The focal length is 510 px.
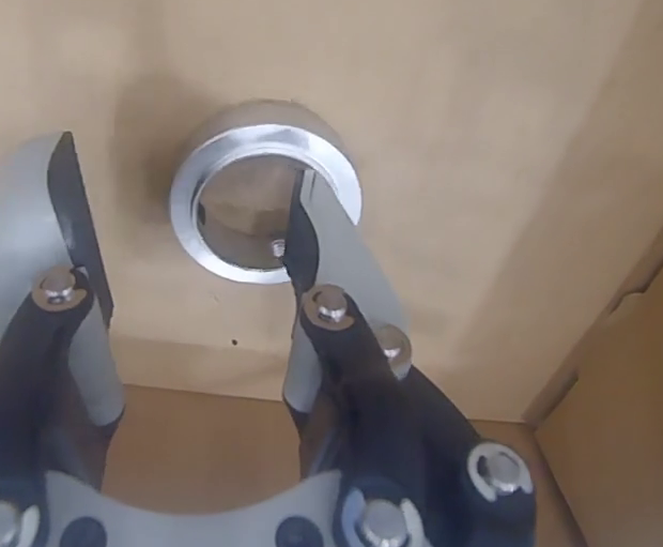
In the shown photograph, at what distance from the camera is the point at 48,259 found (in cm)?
9.8

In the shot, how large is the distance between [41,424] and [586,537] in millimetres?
190

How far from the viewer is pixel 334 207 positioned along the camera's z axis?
0.416ft

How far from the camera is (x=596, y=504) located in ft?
0.649

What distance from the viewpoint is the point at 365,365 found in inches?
3.50

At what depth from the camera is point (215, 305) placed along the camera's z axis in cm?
16.9

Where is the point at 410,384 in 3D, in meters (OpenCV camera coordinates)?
(0.013, 0.019, 0.097)

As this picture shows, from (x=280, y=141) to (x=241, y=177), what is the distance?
0.019m

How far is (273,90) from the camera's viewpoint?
0.126 m

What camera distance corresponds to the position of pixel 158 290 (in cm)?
16.2

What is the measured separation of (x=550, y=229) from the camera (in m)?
0.169

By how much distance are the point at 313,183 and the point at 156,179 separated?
0.144 ft

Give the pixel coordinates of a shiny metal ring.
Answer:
(265, 201)

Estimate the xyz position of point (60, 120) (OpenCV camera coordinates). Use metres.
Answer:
(-0.070, -0.039, 0.120)

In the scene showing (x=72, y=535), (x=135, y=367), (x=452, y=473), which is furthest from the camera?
(x=135, y=367)

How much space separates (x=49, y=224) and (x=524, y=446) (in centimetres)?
19.4

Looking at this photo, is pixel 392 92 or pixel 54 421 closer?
pixel 54 421
